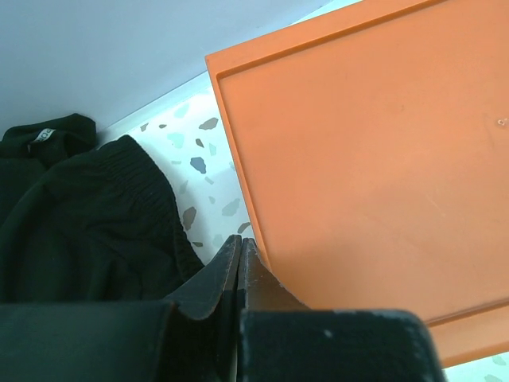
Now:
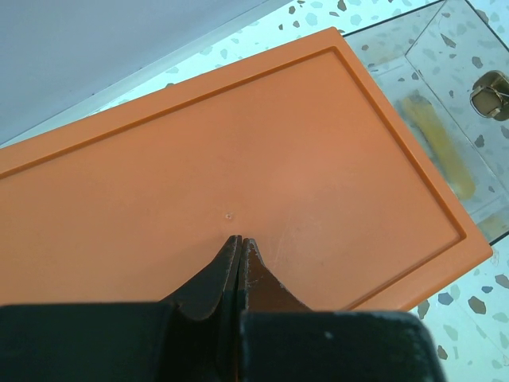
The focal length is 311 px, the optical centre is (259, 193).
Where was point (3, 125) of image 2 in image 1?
[199, 59]
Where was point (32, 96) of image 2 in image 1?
[227, 31]
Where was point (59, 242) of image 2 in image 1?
[337, 125]
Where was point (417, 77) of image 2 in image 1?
out of view
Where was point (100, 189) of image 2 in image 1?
[377, 77]
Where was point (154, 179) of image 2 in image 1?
[436, 70]
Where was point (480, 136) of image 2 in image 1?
out of view
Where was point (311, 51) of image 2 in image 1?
out of view
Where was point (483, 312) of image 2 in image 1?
out of view
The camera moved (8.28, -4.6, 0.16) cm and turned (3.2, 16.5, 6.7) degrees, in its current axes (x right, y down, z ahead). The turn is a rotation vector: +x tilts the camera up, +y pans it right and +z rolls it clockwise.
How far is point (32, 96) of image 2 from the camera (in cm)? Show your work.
Same point in image 1: (227, 31)
Lens distortion: small
Corrected for the turn = (227, 31) rotated by (-3.2, -16.5, -6.7) degrees = (114, 51)
Shift in x = 114 - 32 = 82 px
Pixels from centre = 114 - 259 = -145 px
Depth = (focal length * move right - pixels from centre * move ahead) / shift = (311 * 8.28 - (-145) * 0.16) / 82 = (2575.08 - (-23.2)) / 82 = 2598.28 / 82 = 31.7 cm
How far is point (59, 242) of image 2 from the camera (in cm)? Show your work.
Same point in image 1: (337, 125)
Lens distortion: small
Corrected for the turn = (337, 125) rotated by (-3.2, -16.5, -6.7) degrees = (239, 141)
Shift in x = 239 - 59 = 180 px
Pixels from centre = 239 - 259 = -20 px
Depth = (focal length * move right - pixels from centre * move ahead) / shift = (311 * 8.28 - (-20) * 0.16) / 180 = (2575.08 - (-3.2)) / 180 = 2578.28 / 180 = 14.3 cm
